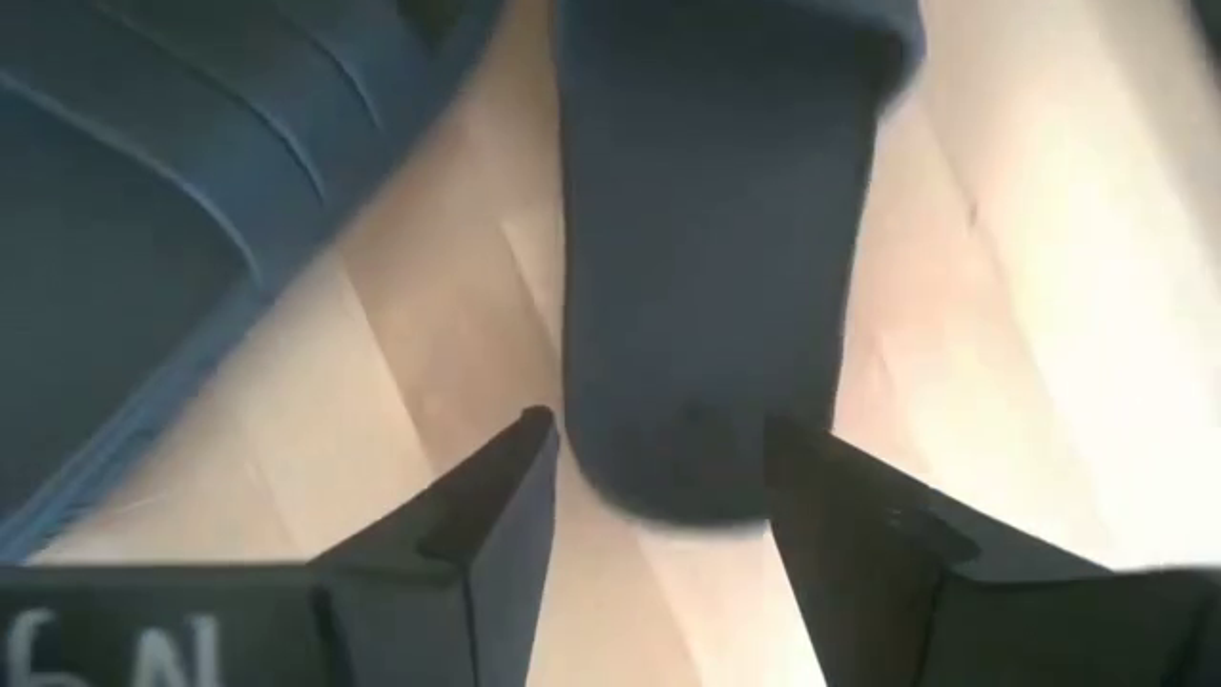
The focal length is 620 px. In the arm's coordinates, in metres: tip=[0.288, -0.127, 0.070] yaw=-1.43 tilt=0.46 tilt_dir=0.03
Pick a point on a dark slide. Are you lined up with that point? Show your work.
Dark slide: pixel (727, 94)
Going straight down, the gripper lands at: (628, 431)
Offset right in the picture ≈ 0.028 m
Offset up in the picture ≈ 0.100 m
Picture right, in the arm's axes = (cos(yaw), sin(yaw)) = (cos(-1.43), sin(-1.43)) = (0.140, -0.990)
Picture up, in the arm's axes = (-sin(yaw), cos(yaw)) = (0.990, 0.140)
Move = offset right × picture right + offset up × picture up = 0.028 × (0.140, -0.990) + 0.100 × (0.990, 0.140) = (0.103, -0.014) m
Target = tip + move = (0.288, -0.127) + (0.103, -0.014) = (0.391, -0.141) m
Distance to move = √(0.103² + (-0.014)²) = 0.104 m
Lined up (within 0.02 m)? 0.104 ≥ 0.02, so no
